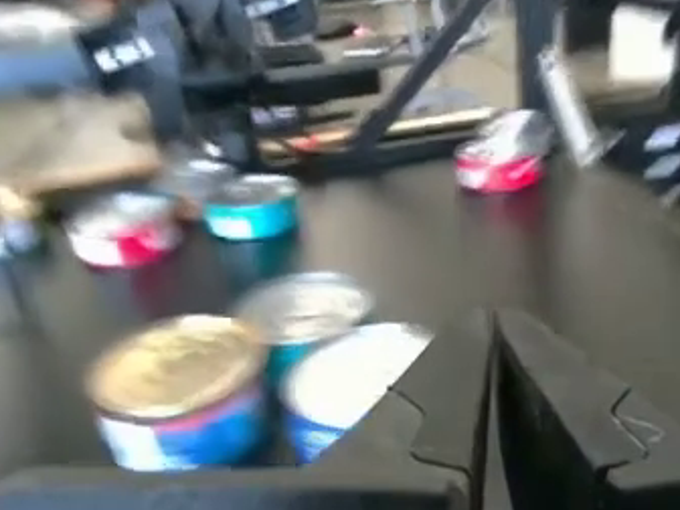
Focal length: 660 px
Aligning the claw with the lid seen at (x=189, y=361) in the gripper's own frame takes 5.4 in to the left and 5.2 in down.
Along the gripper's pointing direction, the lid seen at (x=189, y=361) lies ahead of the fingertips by 7.8 in.
